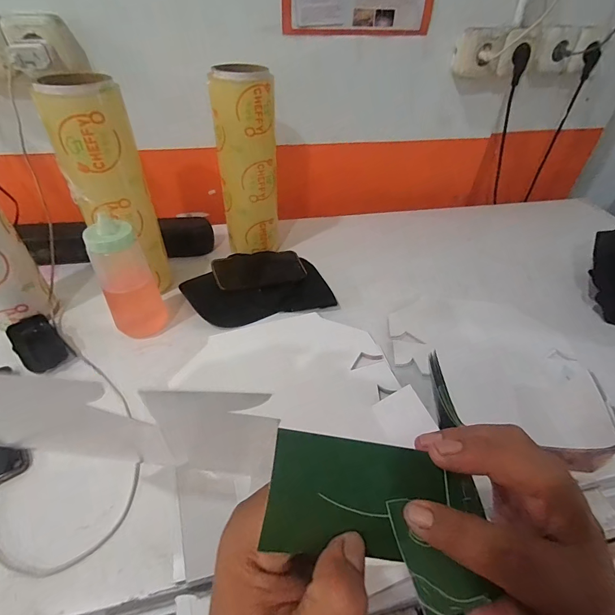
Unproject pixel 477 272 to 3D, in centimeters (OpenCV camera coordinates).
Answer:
(35.0, -7.1, 71.6)

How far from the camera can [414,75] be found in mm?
752

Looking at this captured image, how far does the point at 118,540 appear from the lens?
351 millimetres

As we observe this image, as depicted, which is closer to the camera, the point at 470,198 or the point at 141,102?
the point at 141,102

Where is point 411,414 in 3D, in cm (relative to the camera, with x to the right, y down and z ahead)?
(12.2, 12.5, 40.8)

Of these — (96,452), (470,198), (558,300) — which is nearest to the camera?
(96,452)

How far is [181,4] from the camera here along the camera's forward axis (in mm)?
579

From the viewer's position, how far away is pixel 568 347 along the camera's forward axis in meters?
0.555

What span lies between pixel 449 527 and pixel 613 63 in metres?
1.158

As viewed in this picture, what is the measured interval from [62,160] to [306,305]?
1.279ft

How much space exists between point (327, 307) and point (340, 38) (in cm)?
52.5

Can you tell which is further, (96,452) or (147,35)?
(147,35)

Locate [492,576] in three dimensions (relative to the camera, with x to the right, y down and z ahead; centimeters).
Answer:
(8.1, 11.8, 15.3)

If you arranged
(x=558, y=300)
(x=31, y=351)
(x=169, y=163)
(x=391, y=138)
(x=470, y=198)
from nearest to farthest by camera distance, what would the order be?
1. (x=31, y=351)
2. (x=558, y=300)
3. (x=169, y=163)
4. (x=391, y=138)
5. (x=470, y=198)

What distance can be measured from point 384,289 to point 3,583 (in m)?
0.604

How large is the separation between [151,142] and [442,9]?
61.2cm

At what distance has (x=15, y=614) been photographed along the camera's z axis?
30.8 centimetres

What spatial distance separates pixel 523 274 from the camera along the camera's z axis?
0.695 metres

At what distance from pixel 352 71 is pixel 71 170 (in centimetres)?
56.8

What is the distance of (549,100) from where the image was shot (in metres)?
0.829

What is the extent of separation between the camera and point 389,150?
0.873 m

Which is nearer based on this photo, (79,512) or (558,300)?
(79,512)

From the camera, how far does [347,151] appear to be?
0.862 metres
